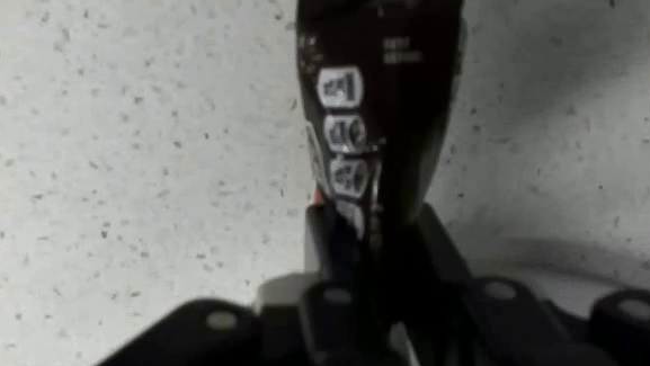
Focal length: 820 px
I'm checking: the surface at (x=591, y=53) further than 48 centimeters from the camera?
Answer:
Nope
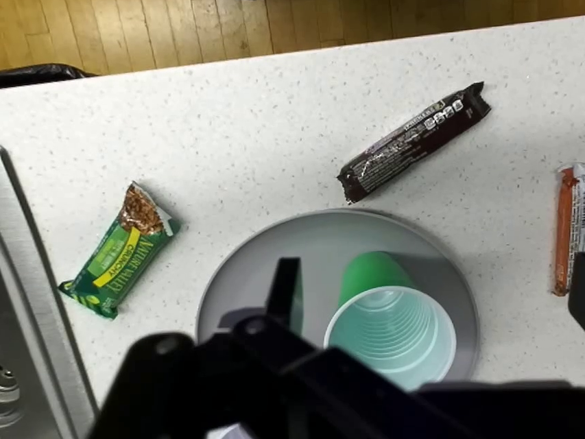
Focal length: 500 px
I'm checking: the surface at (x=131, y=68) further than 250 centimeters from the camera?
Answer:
Nope
